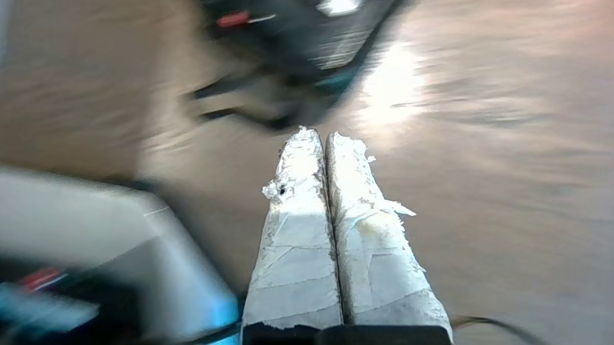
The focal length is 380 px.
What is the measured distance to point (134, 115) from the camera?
63.8 centimetres

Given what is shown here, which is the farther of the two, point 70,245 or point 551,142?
point 551,142

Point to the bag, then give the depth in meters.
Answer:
(288, 29), 0.495 meters

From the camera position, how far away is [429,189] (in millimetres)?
621

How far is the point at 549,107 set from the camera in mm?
617

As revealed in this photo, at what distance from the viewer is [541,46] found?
2.030 feet

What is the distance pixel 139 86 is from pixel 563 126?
70.4cm

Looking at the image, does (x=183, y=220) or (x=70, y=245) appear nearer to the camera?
(x=70, y=245)

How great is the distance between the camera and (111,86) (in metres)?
0.641

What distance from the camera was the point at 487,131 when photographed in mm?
619

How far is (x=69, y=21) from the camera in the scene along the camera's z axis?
64.5 cm

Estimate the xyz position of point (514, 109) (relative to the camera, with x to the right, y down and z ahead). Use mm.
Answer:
(331, -101, 618)

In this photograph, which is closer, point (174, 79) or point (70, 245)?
point (70, 245)

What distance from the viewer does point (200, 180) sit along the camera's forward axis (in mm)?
633

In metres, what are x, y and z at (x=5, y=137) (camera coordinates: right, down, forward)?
(-0.542, -0.063, 0.645)

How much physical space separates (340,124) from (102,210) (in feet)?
1.241

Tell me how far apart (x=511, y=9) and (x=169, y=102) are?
58.7 cm

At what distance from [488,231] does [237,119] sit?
17.61 inches
